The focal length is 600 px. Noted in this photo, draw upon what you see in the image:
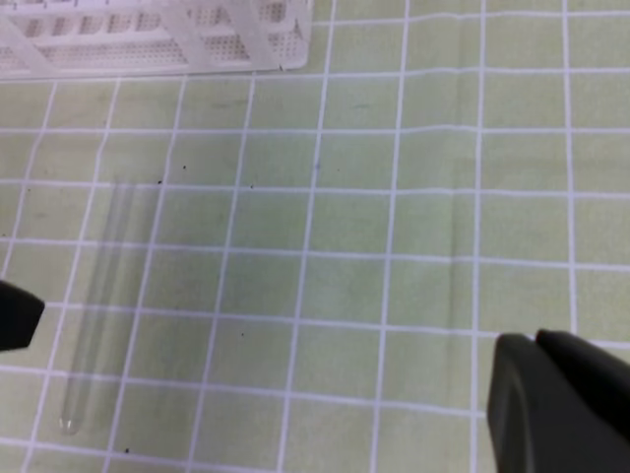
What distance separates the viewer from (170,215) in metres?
0.363

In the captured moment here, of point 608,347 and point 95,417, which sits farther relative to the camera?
point 95,417

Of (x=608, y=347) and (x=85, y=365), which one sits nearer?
(x=608, y=347)

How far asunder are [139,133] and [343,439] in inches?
8.98

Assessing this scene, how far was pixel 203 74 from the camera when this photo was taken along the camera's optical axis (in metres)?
0.392

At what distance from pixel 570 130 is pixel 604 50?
55 mm

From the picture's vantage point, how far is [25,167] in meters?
0.395

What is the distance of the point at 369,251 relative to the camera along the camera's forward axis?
1.089 feet

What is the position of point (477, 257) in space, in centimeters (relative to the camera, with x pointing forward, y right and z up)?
(31.9, 9.2, -0.3)

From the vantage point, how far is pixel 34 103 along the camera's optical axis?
1.346 ft

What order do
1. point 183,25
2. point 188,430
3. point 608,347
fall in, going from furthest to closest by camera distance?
1. point 183,25
2. point 188,430
3. point 608,347

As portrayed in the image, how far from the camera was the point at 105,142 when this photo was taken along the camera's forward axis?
15.34 inches

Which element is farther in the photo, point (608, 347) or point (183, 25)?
point (183, 25)

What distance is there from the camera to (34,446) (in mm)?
332

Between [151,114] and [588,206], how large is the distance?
0.267 metres

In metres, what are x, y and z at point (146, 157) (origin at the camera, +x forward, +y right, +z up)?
(0.380, -0.100, 0.060)

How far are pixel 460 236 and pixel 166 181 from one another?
7.07 inches

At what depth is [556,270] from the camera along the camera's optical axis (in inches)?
12.18

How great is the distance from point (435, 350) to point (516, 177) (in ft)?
0.345

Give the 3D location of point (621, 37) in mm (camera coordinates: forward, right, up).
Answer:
(344, 181, 123)

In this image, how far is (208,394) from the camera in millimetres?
323

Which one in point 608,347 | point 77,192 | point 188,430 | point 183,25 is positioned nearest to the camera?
point 608,347

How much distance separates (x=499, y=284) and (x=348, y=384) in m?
0.094
